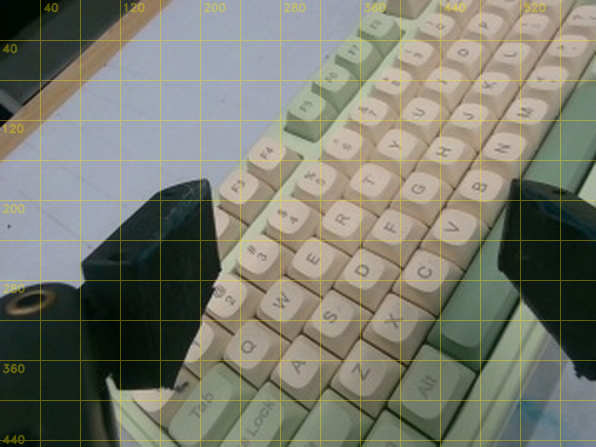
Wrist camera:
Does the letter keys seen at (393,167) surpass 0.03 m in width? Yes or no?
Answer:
no
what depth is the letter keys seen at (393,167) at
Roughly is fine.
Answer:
0.17 m
